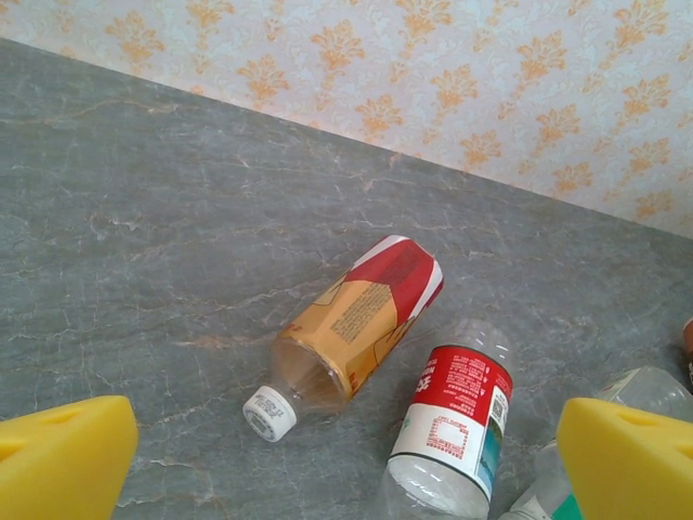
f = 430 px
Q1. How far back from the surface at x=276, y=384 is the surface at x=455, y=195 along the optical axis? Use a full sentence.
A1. The additional distance from the camera to the surface at x=455, y=195, beyond the surface at x=276, y=384, is 26.7 cm.

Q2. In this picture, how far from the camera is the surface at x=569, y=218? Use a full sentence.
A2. The camera sees the surface at x=569, y=218 at a depth of 58.2 cm.

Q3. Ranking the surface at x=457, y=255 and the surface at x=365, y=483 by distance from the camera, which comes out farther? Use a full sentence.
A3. As for the surface at x=457, y=255 and the surface at x=365, y=483, the farther away is the surface at x=457, y=255.

